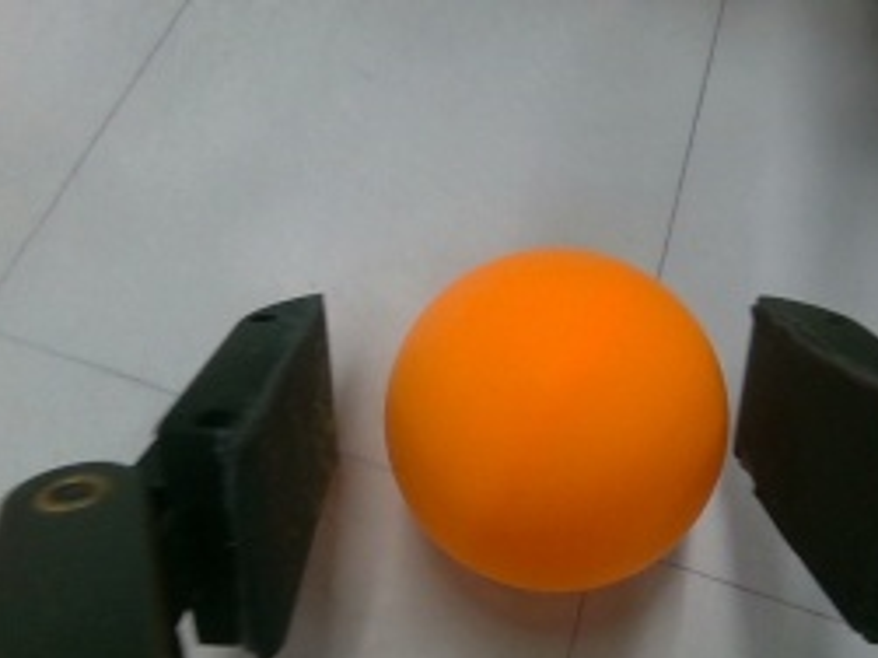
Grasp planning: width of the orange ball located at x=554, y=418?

~3.8 centimetres.

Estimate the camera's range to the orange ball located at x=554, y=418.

~7.5 centimetres.

